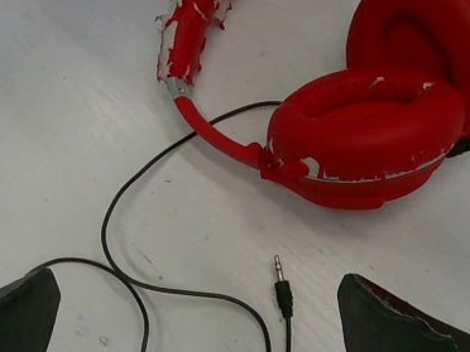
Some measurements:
Q: Starting your eye at the headphones in the image and moving it to the earcup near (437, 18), does your gaze move right or left?
A: right
Q: If a robot asked for the rightmost of the headphones and the earcup picked the headphones, did it make a mistake?
A: yes
